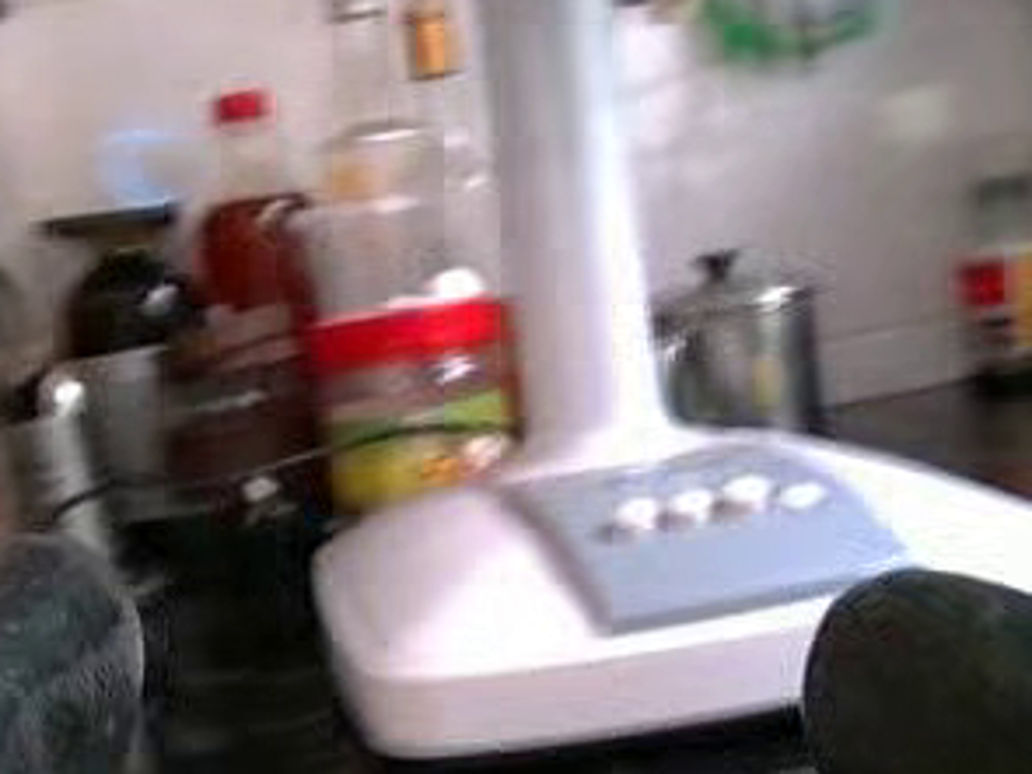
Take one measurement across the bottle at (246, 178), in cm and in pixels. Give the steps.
Physical size ≈ 12.1 cm
Edge pixels: (241, 93), (256, 309)
Size in the image = √((256 - 241)² + (309 - 93)²) = 217 px
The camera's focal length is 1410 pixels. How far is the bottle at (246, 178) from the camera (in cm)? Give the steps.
Depth = focal length · physical size / size in the image = 1410 · 12.1 / 217 = 78.6 cm
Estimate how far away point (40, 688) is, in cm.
7.7
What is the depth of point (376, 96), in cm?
73.4
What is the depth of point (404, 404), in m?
0.659
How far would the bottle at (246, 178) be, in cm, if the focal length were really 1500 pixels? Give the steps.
Depth = focal length · physical size / size in the image = 1500 · 12.1 / 217 = 83.6 cm
